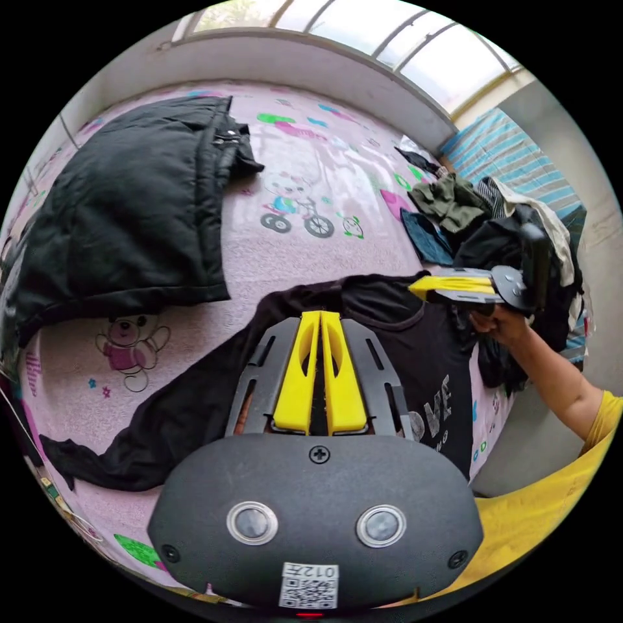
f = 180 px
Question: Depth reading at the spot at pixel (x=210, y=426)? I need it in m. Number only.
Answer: 0.177

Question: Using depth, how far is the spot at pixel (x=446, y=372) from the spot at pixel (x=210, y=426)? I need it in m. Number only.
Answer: 0.486

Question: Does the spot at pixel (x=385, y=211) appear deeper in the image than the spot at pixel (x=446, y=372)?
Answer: yes

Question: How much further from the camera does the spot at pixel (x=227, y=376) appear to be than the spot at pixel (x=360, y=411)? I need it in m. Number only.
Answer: 0.142

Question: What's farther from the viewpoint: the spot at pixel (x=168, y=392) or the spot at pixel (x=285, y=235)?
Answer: spot at pixel (x=285, y=235)

